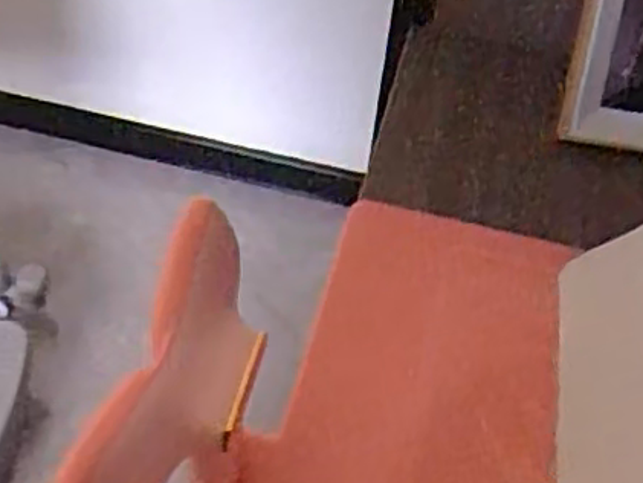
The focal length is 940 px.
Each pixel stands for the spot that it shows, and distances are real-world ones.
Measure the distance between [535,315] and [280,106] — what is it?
3.322 feet

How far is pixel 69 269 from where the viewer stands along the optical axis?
1.66 metres

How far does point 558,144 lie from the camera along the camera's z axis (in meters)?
0.78

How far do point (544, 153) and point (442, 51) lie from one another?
138 mm

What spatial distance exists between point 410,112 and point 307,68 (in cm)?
65.3

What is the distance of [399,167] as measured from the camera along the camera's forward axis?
90.8 centimetres

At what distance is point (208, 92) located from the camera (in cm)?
160.1

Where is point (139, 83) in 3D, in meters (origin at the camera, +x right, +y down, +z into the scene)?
(-0.315, -0.275, 1.610)

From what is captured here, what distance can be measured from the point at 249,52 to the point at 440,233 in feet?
2.96

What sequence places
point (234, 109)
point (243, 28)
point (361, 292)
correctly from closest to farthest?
1. point (361, 292)
2. point (243, 28)
3. point (234, 109)

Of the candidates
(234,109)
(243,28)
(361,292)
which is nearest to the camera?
(361,292)

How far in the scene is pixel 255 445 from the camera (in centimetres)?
56.6

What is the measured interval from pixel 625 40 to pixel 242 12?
2.620ft

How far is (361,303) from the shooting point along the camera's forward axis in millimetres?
640

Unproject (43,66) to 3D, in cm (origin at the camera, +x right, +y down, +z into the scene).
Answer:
(-49.5, -31.2, 164.5)

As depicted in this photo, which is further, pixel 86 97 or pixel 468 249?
pixel 86 97

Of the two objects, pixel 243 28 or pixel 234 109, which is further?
pixel 234 109

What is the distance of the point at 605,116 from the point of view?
761 millimetres

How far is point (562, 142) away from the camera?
78.1 centimetres

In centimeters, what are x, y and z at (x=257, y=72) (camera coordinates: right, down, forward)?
(-10.6, -28.0, 154.2)

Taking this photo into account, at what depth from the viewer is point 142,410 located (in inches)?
17.75

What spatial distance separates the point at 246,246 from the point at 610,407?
1245mm

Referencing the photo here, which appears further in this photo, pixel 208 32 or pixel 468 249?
pixel 208 32
